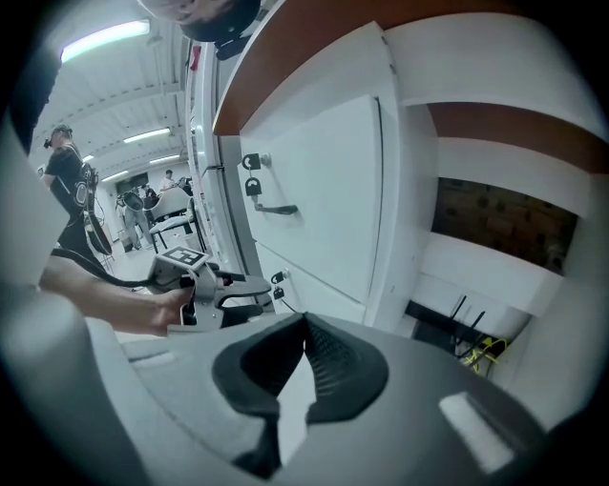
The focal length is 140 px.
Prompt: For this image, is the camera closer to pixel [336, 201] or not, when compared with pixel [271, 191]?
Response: Yes.

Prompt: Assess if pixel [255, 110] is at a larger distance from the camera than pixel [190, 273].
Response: Yes.

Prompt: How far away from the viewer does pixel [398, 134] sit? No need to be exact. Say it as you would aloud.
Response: Eight centimetres.

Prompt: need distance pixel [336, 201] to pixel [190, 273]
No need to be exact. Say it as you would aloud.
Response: Twenty centimetres.

